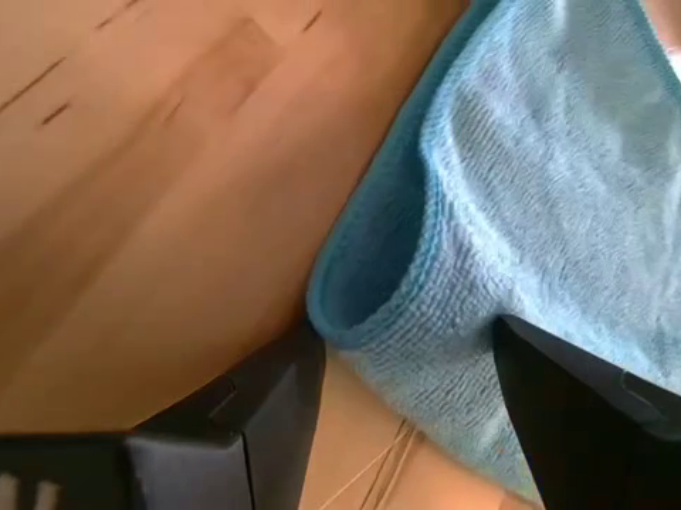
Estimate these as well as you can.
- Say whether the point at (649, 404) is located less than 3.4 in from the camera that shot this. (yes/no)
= Yes
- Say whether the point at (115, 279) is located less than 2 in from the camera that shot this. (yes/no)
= No
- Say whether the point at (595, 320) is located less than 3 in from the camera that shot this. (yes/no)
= No
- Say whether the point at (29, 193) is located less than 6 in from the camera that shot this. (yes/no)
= Yes
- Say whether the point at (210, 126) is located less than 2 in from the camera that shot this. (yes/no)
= No
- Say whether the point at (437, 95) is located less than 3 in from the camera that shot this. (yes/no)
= No
